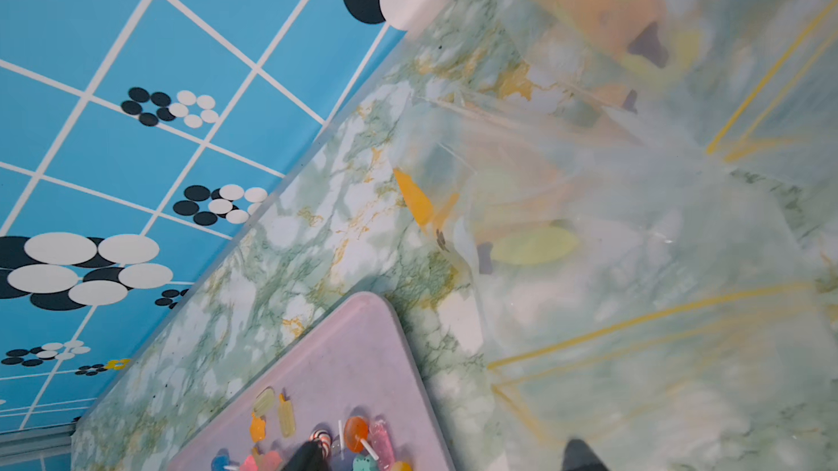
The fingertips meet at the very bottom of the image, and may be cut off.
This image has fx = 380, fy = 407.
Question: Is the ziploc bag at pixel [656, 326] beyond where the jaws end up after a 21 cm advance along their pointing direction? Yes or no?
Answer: no

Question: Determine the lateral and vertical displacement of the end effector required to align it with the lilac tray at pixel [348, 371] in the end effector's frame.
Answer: 6.7 cm to the left, then 12.9 cm down

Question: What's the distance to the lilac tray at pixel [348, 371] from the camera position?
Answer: 30.0 cm

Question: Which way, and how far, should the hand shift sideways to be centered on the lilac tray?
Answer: 6.7 cm to the left

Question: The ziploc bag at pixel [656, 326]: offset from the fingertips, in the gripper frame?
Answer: 11.1 cm to the right, then 3.3 cm down, then 9.3 cm forward

